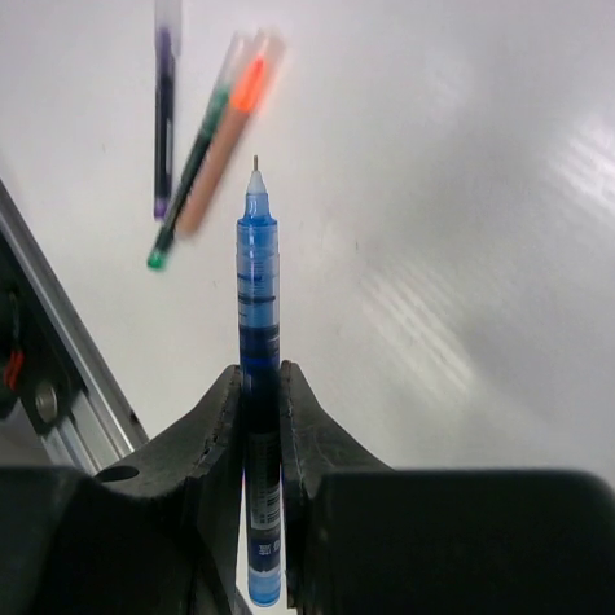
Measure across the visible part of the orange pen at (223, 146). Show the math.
Physical size ≈ 11.4 cm
Endpoints: (184, 235), (273, 35)
Size in the image = √((273 − 184)² + (235 − 35)²) = 219 px
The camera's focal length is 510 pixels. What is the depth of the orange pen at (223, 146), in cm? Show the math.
Depth = focal length × physical size ÷ size in the image = 510 × 11.4 ÷ 219 = 26.5 cm
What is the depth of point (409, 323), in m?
0.216
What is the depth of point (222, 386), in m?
0.121
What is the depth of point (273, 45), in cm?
25.5
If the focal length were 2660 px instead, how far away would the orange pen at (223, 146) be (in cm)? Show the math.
Depth = focal length × physical size ÷ size in the image = 2660 × 11.4 ÷ 219 = 138.5 cm
